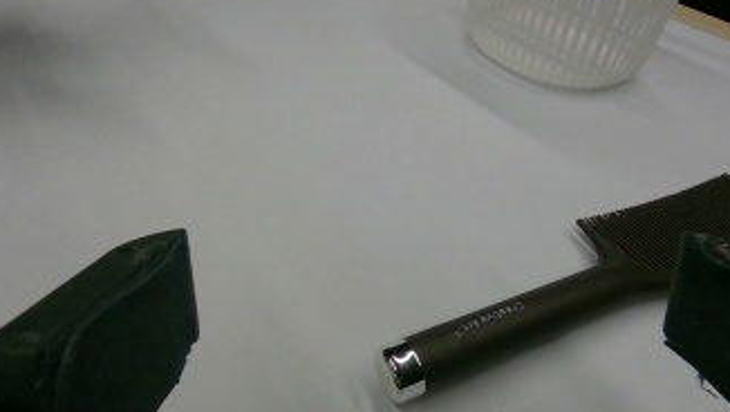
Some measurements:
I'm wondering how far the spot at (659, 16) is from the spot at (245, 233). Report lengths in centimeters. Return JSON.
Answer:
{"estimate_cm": 26.0}
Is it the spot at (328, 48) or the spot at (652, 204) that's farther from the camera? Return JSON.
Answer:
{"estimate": "spot at (328, 48)"}
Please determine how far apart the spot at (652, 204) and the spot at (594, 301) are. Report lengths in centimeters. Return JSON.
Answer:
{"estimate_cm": 8.2}
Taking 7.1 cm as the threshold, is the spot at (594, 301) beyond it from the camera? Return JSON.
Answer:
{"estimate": true}
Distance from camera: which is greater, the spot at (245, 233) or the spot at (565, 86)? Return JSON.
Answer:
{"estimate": "spot at (565, 86)"}
